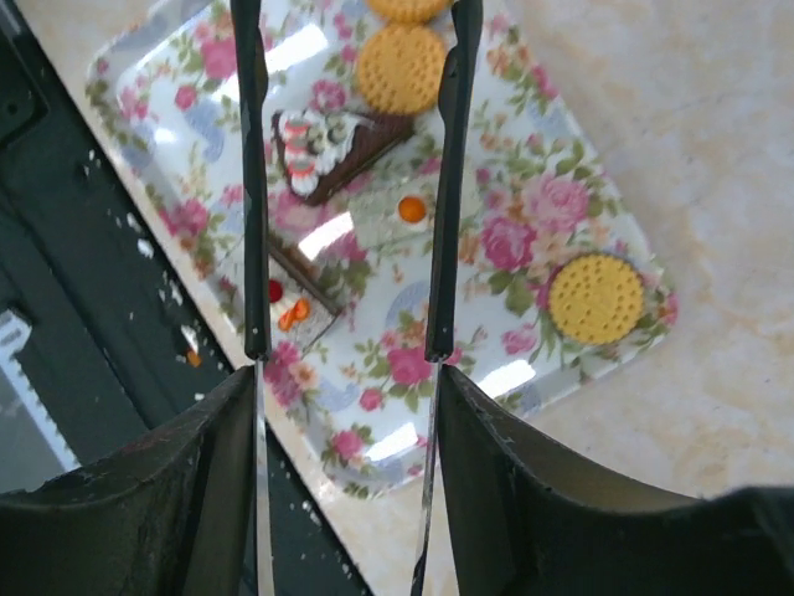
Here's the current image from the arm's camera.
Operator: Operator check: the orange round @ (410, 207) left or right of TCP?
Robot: right
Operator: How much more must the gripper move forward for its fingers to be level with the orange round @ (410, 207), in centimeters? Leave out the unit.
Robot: 11.5
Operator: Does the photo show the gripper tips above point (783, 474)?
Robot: yes
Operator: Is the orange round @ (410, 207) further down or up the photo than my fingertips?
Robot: up
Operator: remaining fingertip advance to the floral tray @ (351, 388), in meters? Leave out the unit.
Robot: 0.083
